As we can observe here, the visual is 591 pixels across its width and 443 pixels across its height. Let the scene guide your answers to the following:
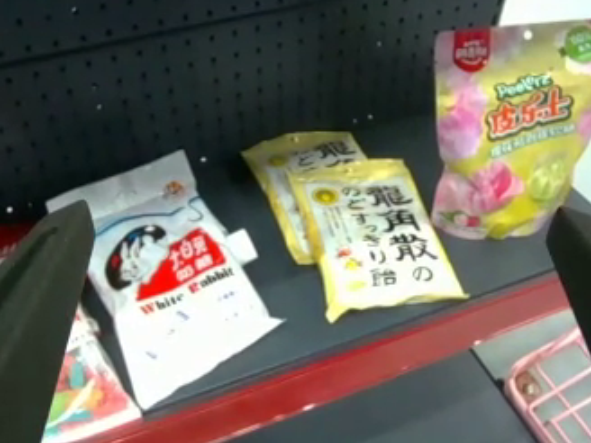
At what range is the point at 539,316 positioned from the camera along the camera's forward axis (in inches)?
22.72

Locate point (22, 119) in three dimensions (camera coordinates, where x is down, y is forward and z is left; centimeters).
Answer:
(-9.6, 55.9, 26.0)

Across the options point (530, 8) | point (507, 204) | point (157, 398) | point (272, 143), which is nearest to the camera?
point (157, 398)

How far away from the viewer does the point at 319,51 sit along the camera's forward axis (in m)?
0.65

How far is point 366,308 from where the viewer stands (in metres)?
0.53

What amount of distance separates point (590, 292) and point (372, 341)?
409 millimetres

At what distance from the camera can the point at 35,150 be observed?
58.3 cm

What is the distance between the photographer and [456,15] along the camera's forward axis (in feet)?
2.26

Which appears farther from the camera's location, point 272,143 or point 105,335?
point 272,143

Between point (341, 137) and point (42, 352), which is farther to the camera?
point (341, 137)

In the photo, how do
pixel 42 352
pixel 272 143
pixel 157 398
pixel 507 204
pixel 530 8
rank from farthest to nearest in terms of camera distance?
pixel 530 8 → pixel 272 143 → pixel 507 204 → pixel 157 398 → pixel 42 352

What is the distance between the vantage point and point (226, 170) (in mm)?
665

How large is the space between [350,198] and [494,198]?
0.14 meters

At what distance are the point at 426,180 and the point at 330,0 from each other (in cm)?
21.6

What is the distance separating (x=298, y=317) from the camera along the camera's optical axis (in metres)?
0.52

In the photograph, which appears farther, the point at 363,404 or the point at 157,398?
the point at 363,404

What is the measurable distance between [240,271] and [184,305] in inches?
2.39

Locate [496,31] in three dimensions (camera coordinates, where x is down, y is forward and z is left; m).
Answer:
(-0.162, 0.519, -0.172)

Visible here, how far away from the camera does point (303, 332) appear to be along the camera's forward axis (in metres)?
0.51

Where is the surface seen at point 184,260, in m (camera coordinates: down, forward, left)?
(0.035, 0.516, 0.098)

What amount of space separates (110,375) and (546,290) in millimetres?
406

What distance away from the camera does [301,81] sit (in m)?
0.66

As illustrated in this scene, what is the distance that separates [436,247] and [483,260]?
0.166 ft
